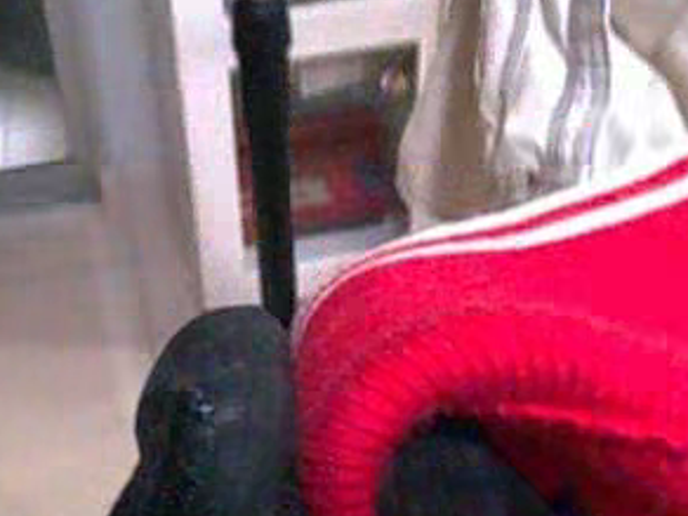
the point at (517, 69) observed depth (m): 0.611
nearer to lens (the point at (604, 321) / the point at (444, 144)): point at (604, 321)
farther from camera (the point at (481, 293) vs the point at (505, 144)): point at (505, 144)
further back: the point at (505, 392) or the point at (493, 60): point at (493, 60)
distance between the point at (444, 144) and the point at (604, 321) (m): 0.675
